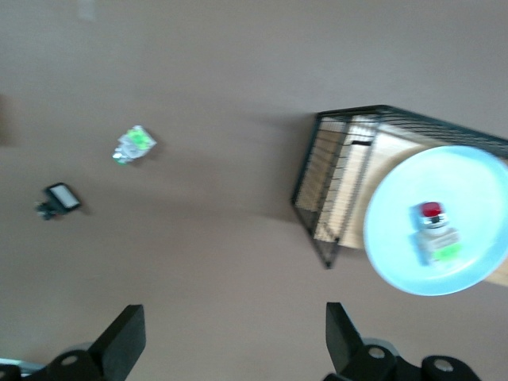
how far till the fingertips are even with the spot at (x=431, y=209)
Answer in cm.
approximately 18.8 centimetres
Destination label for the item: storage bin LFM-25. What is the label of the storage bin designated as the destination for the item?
The designated storage bin is labelled LFM-25.
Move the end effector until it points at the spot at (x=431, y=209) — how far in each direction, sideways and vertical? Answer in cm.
20.9 centimetres to the right / 2.8 centimetres up
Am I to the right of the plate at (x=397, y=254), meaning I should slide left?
no
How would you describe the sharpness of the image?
Slightly soft and blurry
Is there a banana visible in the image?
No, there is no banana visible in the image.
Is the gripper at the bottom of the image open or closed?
Open
